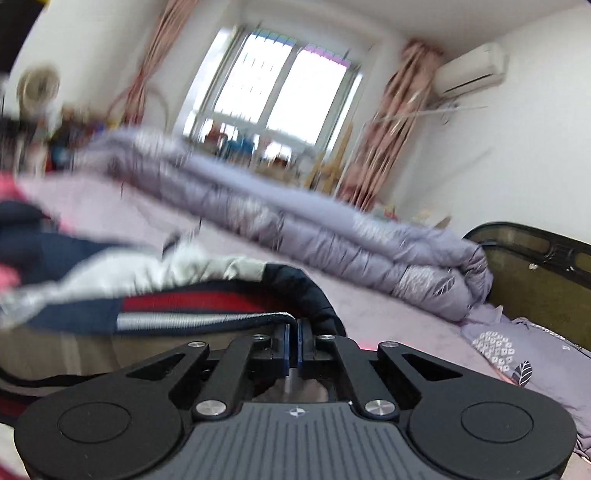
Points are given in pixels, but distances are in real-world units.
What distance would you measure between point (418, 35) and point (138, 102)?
2633 mm

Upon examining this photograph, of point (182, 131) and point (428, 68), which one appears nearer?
point (428, 68)

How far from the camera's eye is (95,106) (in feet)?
6.29

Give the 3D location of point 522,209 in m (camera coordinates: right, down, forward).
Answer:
(1.169, -0.177, 1.138)

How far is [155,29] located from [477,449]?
10.109 feet

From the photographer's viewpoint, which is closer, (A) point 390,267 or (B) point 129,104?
(A) point 390,267

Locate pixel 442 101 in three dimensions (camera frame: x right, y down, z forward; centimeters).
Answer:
(137.0, -132.4, 223.5)

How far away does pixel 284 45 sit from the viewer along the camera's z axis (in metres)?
2.84

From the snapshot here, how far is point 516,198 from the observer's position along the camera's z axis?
1195 mm

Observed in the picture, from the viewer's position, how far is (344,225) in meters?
1.00

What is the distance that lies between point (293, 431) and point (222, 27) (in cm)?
311.6

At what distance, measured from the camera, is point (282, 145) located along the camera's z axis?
303.3 cm

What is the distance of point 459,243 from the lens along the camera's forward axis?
102.7 cm

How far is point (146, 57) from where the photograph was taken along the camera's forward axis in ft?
6.44

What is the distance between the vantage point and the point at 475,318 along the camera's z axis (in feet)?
3.00

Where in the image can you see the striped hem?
[198, 310]

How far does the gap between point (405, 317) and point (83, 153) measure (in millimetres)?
1368

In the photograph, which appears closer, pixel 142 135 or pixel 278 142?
pixel 142 135
